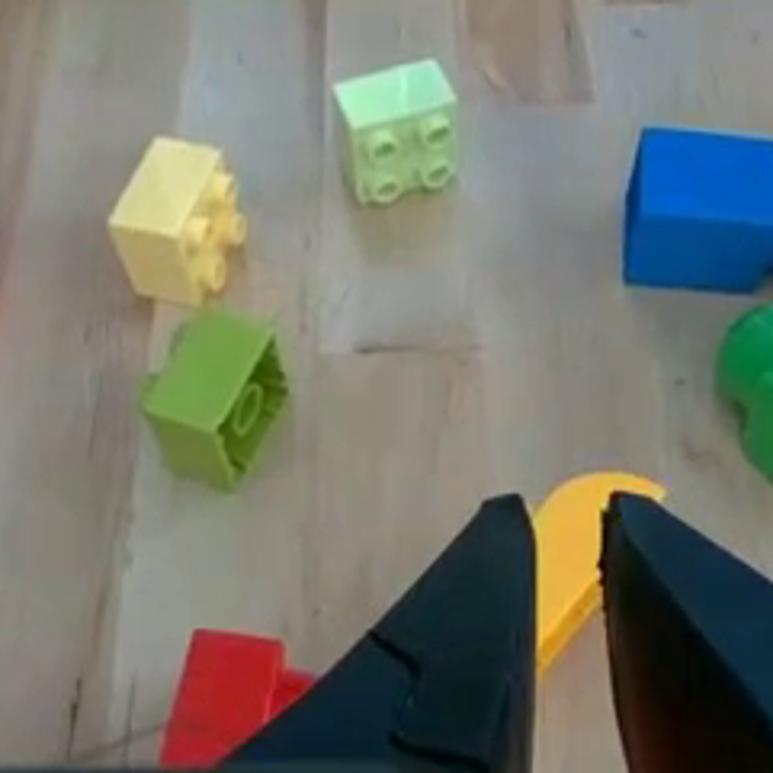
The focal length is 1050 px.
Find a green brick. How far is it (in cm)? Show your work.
Location: (213, 402)
Opposite edges: (173, 469), (255, 324)
Size in pixels = √((255 − 173)² + (469 − 324)²) = 167 px
Real size ≈ 4.1 cm
Distance = focal length × real size ÷ size in pixels = 1050 × 4.1 ÷ 167 = 25.8 cm
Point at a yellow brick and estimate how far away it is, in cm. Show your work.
Location: (178, 222)
Opposite edges: (146, 296), (214, 148)
Size in pixels = √((214 − 146)² + (296 − 148)²) = 163 px
Real size ≈ 4.5 cm
Distance = focal length × real size ÷ size in pixels = 1050 × 4.5 ÷ 163 = 29.0 cm
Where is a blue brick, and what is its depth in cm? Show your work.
Location: (732, 222)
Opposite edges: (731, 291), (740, 134)
Size in pixels = √((740 − 731)² + (291 − 134)²) = 157 px
Real size ≈ 4.3 cm
Distance = focal length × real size ÷ size in pixels = 1050 × 4.3 ÷ 157 = 28.8 cm
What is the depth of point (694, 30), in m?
0.36
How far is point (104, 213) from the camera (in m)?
0.31
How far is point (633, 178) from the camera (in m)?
0.29
